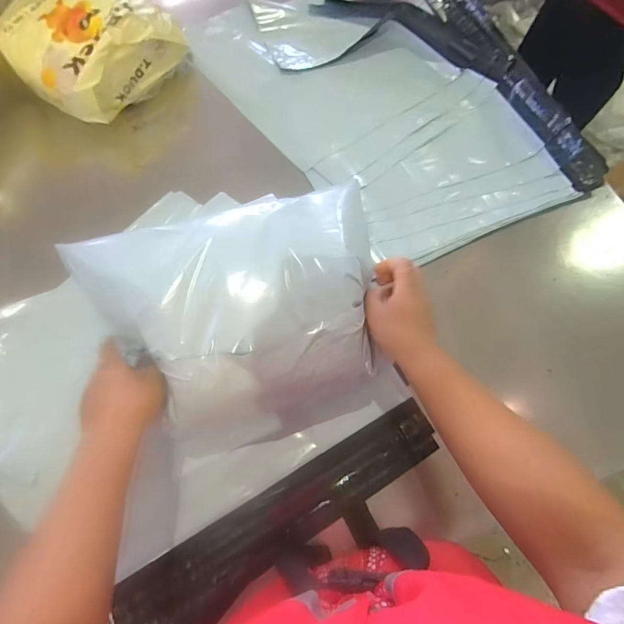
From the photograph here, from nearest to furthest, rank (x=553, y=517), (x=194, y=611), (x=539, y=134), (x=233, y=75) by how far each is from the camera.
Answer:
(x=553, y=517)
(x=194, y=611)
(x=539, y=134)
(x=233, y=75)

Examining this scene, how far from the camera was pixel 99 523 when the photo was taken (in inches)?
12.94

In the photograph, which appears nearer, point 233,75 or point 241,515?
point 241,515

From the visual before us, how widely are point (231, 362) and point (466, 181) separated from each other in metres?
0.521

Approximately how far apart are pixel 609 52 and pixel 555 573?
5.435ft

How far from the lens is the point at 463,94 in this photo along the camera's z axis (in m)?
0.765

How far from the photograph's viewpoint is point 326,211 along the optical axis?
517 mm

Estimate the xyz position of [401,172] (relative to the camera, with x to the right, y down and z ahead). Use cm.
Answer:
(15.4, -24.1, 70.1)

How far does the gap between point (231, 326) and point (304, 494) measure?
0.766 ft

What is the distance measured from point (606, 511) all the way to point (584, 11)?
1.632 m

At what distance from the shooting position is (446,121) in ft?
2.397

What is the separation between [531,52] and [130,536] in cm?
182.9

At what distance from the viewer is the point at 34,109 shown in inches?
31.38

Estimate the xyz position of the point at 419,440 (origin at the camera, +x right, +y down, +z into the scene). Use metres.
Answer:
(0.141, 0.168, 0.531)

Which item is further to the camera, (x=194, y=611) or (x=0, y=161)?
(x=0, y=161)

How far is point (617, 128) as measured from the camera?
1704 millimetres

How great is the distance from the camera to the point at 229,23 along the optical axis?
0.833 meters

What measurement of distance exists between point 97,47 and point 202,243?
432 millimetres

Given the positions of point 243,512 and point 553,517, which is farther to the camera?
point 243,512

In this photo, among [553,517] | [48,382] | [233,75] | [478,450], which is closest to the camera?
[553,517]

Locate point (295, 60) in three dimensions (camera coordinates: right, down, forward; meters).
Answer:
(-0.031, -0.483, 0.781)

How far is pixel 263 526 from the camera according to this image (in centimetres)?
49.0

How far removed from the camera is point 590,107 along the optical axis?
1.486 metres
